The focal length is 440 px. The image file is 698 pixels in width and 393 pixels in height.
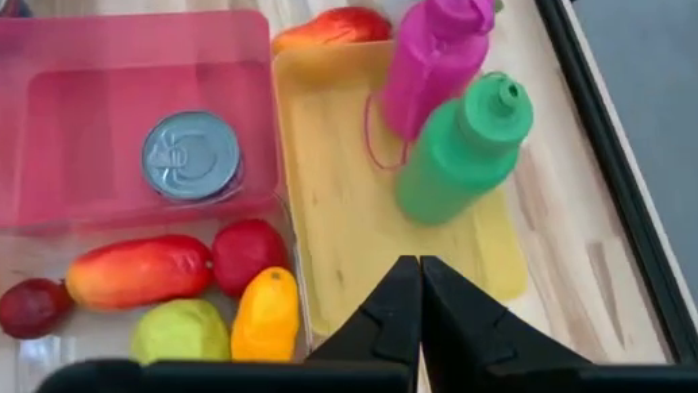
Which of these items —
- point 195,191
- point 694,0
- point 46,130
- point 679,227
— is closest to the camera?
point 195,191

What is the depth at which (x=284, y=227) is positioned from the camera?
401 millimetres

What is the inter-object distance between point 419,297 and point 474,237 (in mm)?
373

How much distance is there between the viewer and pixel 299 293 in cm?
33.4

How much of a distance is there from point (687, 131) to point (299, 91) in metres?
1.612

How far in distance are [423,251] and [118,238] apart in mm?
282

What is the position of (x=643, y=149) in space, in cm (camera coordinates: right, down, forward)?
(101.4, -16.3, 143.6)

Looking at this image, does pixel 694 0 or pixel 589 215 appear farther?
pixel 694 0

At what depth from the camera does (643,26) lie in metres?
1.589

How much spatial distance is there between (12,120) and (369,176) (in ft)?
1.132

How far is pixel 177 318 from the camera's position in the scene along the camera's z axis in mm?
339

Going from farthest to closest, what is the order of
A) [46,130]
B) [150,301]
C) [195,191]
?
[46,130] → [195,191] → [150,301]

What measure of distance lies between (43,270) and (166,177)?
5.31 inches

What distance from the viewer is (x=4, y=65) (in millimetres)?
426

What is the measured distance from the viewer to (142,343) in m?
0.334

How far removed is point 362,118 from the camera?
463 millimetres

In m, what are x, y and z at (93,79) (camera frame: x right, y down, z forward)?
(-0.257, -0.119, 0.457)

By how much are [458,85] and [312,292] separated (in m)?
0.225

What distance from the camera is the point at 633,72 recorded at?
152.6cm

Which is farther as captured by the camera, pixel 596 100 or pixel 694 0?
pixel 694 0

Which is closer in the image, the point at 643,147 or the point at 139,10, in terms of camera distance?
the point at 139,10

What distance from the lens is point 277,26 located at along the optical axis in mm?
488

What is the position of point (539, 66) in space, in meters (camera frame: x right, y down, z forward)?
(0.221, -0.151, 0.493)
